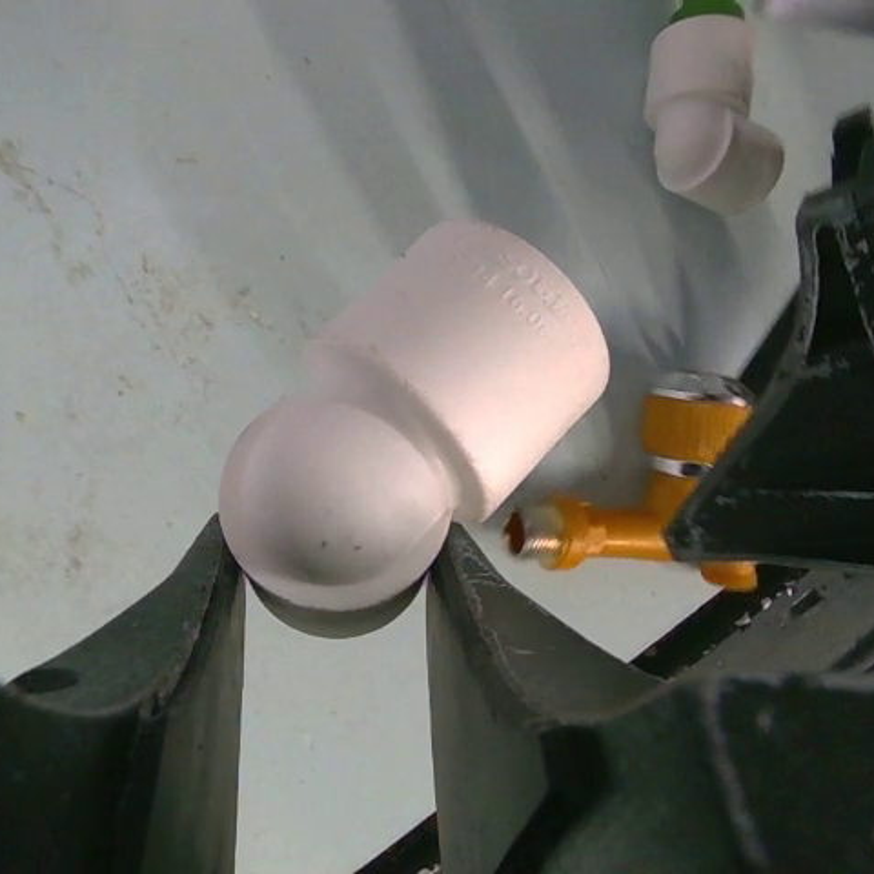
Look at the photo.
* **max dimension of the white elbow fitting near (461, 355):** 6 centimetres
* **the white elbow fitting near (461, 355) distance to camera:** 10 centimetres
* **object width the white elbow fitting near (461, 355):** 3 centimetres
